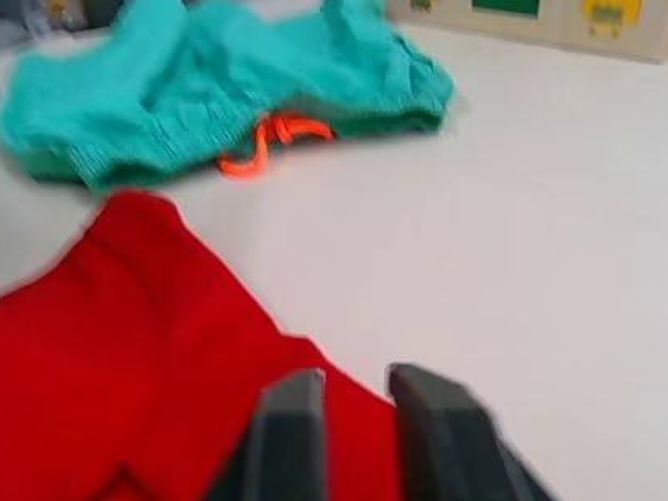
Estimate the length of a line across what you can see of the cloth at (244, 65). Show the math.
Physical span ≈ 28.9 cm
Opposite edges: (0, 113), (397, 36)
Span in pixels = √((397 − 0)² + (113 − 36)²) = 404 px
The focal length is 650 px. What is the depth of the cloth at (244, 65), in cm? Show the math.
Distance from the camera = focal length × physical span / span in pixels = 650 × 28.9 / 404 = 46.5 cm
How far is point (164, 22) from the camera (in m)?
0.503
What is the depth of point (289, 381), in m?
0.088
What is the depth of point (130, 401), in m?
0.197
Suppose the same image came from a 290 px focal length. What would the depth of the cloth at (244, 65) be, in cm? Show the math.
Distance from the camera = focal length × physical span / span in pixels = 290 × 28.9 / 404 = 20.7 cm
